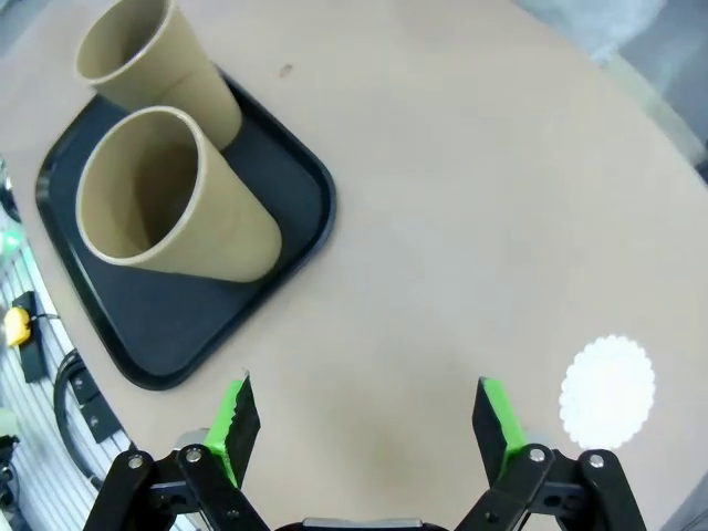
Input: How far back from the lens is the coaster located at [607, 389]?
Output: The range from the camera to the coaster located at [607, 389] is 28.6 centimetres.
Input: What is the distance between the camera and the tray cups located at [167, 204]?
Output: The tray cups located at [167, 204] sit 26.9 centimetres from the camera.
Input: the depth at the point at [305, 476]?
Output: The point at [305, 476] is at a depth of 30.5 centimetres.
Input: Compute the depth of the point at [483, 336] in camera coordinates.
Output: The camera depth at the point at [483, 336] is 30.5 centimetres.
